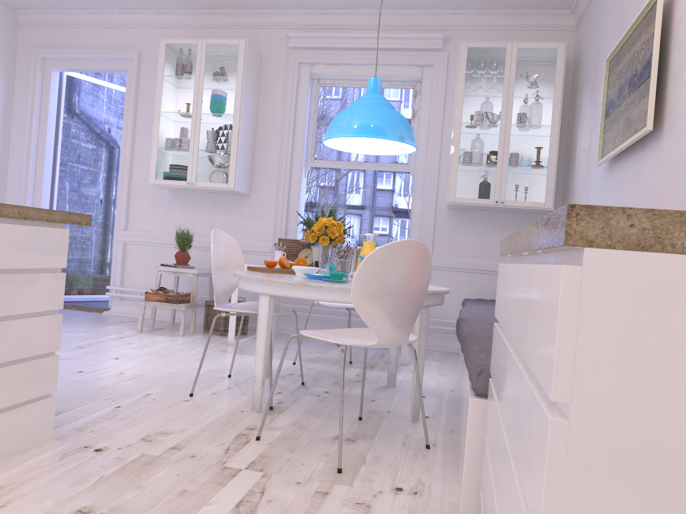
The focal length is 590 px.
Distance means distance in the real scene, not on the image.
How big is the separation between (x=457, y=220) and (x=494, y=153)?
70 centimetres

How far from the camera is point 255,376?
2.77 metres

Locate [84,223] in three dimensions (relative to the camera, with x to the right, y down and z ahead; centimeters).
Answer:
(-101, -13, 233)

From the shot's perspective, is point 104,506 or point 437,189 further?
point 437,189

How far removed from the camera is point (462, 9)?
5.07 m

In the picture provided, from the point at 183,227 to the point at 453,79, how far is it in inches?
111

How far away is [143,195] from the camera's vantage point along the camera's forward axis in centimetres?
571

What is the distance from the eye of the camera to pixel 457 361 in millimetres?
4617

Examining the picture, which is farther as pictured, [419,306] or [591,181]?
[591,181]

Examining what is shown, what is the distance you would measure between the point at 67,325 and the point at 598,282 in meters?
4.94

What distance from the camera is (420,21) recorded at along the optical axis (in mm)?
5204

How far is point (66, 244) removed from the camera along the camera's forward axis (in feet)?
7.31

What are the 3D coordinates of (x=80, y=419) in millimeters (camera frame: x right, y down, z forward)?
(-1081, 670, 2449)

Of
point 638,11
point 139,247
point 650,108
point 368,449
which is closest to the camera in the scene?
point 368,449

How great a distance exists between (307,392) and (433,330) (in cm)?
218

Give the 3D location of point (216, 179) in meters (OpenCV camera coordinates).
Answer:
(-1.10, -0.67, 5.15)

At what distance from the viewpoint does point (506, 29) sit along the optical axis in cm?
507

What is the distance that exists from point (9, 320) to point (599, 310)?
1.93 meters

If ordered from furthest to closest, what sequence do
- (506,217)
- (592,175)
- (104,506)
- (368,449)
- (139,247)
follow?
(139,247) → (506,217) → (592,175) → (368,449) → (104,506)

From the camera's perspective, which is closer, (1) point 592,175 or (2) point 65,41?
(1) point 592,175

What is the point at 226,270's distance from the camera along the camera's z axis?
129 inches

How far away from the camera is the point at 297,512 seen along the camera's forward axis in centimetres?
174

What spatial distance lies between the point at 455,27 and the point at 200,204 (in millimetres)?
2793
